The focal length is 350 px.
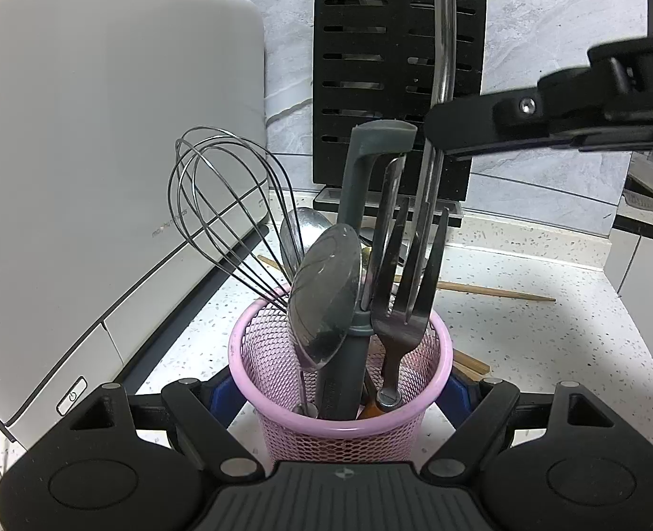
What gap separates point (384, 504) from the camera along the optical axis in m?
0.049

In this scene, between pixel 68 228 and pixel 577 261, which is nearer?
pixel 68 228

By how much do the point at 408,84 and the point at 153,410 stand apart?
11.44 inches

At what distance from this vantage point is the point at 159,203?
0.208 metres

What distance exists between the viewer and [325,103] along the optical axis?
0.294 meters

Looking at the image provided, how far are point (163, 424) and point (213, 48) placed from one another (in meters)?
0.251

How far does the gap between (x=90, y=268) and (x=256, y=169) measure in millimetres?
212

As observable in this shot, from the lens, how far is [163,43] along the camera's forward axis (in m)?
0.165

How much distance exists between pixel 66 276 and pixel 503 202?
1.241 ft

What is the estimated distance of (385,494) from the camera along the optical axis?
0.052 m

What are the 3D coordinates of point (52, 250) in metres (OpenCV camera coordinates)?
(-0.130, -0.009, 0.130)

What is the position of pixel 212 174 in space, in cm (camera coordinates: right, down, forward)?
(-9.2, -7.3, 26.6)

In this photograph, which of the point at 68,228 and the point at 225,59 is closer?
the point at 68,228

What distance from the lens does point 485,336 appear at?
243mm

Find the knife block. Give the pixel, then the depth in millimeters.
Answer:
(399, 87), 270 millimeters

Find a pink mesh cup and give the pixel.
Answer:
[339, 441]

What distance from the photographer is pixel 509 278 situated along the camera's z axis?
308 mm

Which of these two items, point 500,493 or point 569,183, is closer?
point 500,493

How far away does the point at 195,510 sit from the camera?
1.82 inches
